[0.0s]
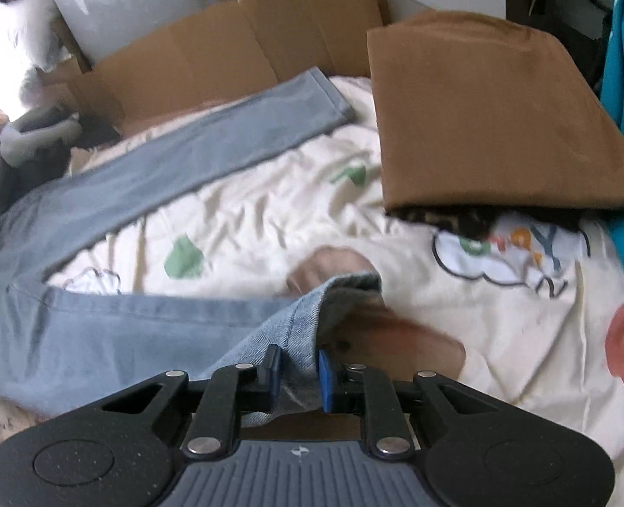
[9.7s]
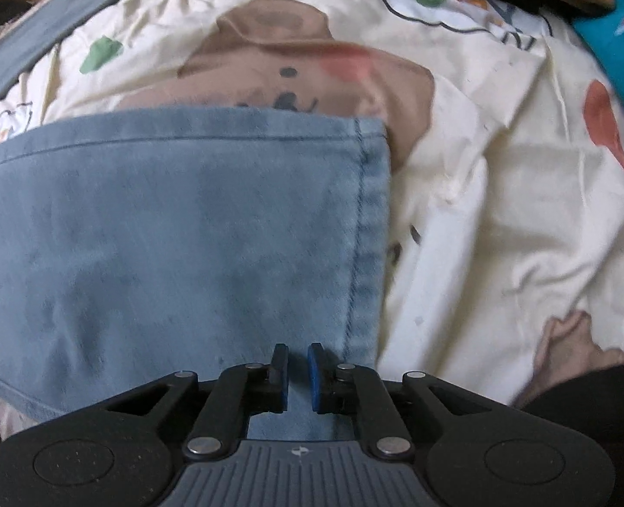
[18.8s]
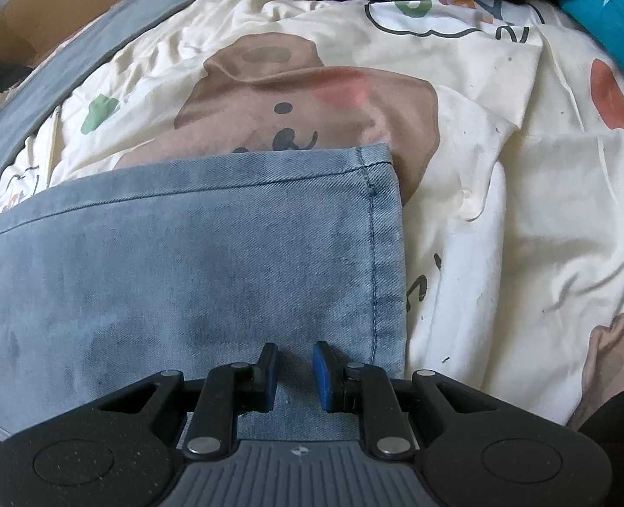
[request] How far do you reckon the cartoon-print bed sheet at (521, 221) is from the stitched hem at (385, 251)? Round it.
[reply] 3 in
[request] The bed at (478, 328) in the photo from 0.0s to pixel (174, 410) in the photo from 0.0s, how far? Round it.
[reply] 9 in
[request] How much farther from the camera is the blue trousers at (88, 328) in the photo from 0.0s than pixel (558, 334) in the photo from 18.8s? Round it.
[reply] 7 in
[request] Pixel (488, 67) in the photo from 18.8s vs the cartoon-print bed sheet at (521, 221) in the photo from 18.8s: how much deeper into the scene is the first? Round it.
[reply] 1 in
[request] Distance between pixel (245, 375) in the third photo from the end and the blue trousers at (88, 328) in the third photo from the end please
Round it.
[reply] 13 in
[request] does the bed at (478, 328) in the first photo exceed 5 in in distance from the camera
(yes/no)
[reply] yes
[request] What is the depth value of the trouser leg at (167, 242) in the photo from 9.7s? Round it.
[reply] 7 in
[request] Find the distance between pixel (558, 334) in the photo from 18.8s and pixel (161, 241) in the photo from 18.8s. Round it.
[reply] 9 in
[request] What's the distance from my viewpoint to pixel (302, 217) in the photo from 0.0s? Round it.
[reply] 13 in
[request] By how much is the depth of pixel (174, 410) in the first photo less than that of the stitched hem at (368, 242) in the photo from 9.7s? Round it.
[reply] 4 in
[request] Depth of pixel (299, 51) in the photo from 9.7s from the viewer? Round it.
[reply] 8 in
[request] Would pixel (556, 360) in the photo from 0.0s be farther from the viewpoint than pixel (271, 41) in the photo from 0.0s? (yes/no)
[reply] no
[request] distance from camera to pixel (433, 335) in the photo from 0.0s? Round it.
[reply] 9 in
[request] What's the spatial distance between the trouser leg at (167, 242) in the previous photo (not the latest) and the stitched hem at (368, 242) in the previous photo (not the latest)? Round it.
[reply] 5 in
